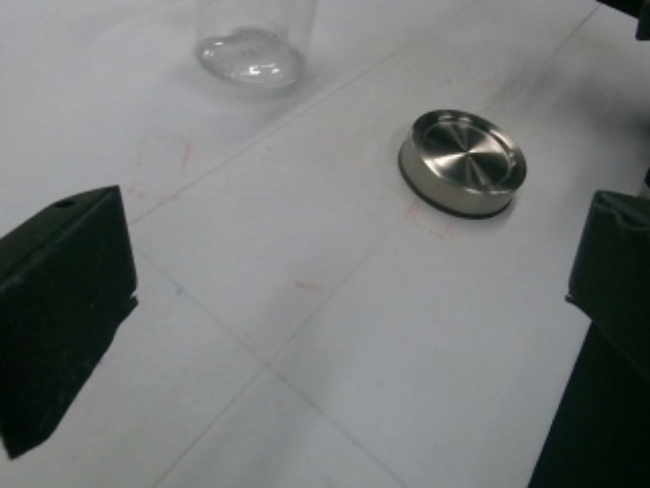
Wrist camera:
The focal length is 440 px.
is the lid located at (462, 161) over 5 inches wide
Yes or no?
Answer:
No
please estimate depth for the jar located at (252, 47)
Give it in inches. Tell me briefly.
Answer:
About 10.8 inches.
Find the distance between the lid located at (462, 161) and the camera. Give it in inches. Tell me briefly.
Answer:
Roughly 9.9 inches.
